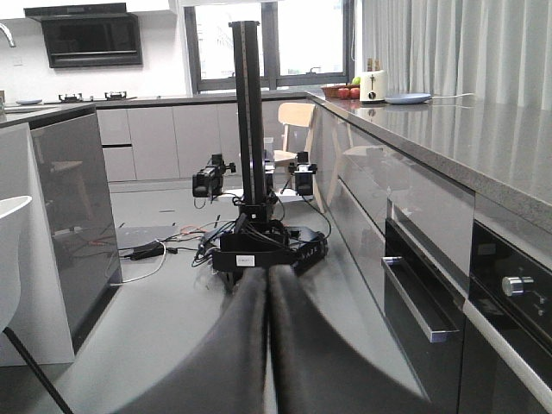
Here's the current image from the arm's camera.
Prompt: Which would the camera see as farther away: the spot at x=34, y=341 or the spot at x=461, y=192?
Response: The spot at x=34, y=341.

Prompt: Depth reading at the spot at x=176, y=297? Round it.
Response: Approx. 2.1 m.

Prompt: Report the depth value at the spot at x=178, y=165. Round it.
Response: Approx. 4.1 m.

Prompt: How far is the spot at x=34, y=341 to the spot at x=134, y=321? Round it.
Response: Approx. 0.4 m.

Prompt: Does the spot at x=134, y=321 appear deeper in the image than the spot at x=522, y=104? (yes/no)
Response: Yes.

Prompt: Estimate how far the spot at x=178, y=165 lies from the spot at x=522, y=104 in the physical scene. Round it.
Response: Approx. 3.1 m.

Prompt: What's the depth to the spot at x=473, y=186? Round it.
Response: Approx. 0.8 m.

